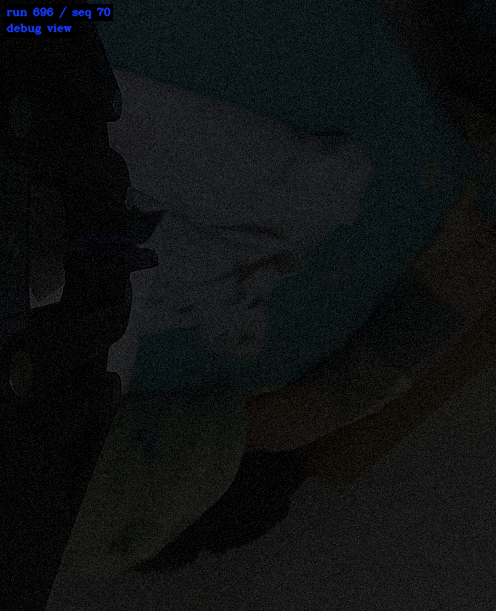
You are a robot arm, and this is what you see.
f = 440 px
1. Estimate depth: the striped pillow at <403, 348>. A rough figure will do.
804 millimeters
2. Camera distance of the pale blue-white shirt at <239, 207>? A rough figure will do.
395 millimeters
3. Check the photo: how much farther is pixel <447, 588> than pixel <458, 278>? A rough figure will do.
265 millimeters
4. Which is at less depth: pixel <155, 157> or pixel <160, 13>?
pixel <160, 13>
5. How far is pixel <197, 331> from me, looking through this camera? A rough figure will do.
588 millimeters
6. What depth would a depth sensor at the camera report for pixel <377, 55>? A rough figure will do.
393 millimeters
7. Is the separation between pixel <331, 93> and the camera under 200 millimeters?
no
